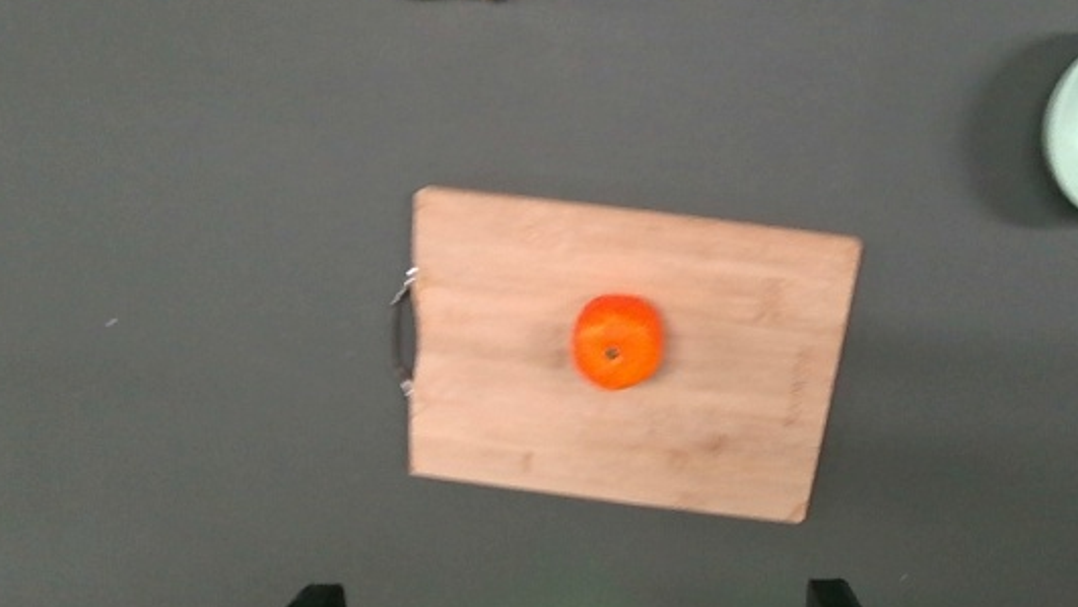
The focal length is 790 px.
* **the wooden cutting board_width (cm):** 32.7
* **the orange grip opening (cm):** 6.3
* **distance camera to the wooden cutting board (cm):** 63.2
